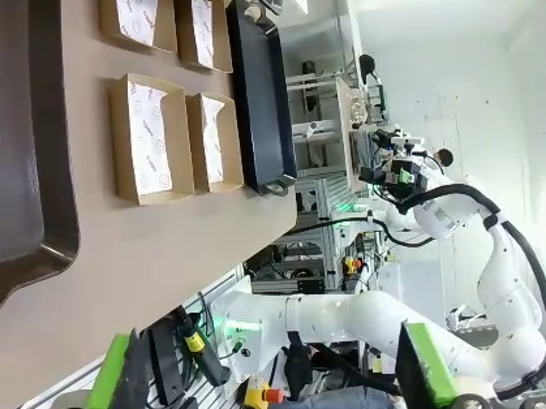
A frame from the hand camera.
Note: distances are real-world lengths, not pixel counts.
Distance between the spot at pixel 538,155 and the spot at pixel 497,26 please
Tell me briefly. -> Just about 4.2 ft.
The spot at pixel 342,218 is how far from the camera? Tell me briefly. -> That's 8.1 ft.
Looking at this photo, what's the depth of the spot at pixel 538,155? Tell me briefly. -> Roughly 12.2 ft.
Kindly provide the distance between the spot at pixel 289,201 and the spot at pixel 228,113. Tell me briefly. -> approx 1.2 ft
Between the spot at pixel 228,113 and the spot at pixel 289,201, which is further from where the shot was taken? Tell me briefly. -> The spot at pixel 289,201, it's more distant.
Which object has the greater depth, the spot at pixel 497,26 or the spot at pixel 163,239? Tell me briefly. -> That's the spot at pixel 497,26.
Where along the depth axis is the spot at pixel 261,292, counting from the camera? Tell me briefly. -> It's about 8.6 ft away.
